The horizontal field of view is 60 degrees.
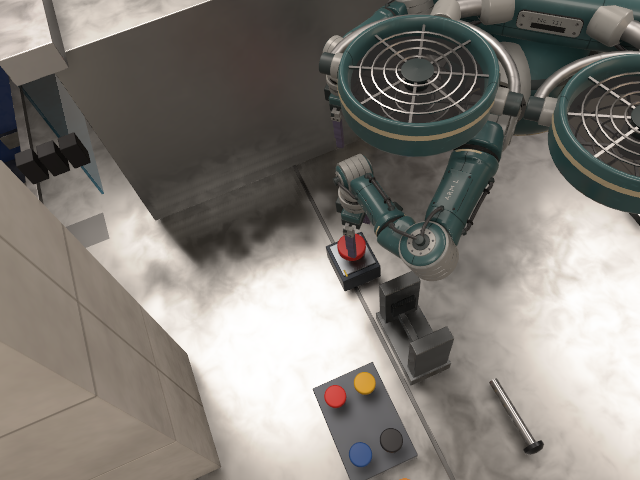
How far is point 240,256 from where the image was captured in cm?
146.0

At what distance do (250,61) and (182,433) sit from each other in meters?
0.79

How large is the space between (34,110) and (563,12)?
1.63 metres

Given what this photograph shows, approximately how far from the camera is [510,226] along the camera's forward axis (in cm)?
142.1

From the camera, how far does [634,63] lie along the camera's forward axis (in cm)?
78.8

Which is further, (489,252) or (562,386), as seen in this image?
(489,252)

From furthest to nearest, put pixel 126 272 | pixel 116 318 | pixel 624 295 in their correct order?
pixel 126 272
pixel 624 295
pixel 116 318

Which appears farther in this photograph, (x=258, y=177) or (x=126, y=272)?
(x=258, y=177)

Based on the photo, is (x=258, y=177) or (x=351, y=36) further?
(x=258, y=177)

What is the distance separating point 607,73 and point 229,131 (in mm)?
868

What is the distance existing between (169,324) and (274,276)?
0.29 metres

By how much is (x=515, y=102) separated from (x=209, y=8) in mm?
641

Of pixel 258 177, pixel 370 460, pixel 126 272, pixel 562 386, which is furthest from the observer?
pixel 258 177

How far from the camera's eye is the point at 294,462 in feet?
3.90

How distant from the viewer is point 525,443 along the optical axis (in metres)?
1.16

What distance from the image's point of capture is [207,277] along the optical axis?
1.44 metres

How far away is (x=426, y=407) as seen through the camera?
3.998 ft

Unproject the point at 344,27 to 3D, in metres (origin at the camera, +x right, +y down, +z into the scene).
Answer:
(0.056, -0.485, 1.265)

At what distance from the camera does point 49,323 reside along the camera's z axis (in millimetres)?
635

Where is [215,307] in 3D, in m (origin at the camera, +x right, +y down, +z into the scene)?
(-0.263, 0.170, 1.393)

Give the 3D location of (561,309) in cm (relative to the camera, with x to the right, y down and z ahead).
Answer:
(56.6, 16.3, 129.8)

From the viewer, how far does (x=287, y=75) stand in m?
1.31

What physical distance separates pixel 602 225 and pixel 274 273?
83.8 centimetres
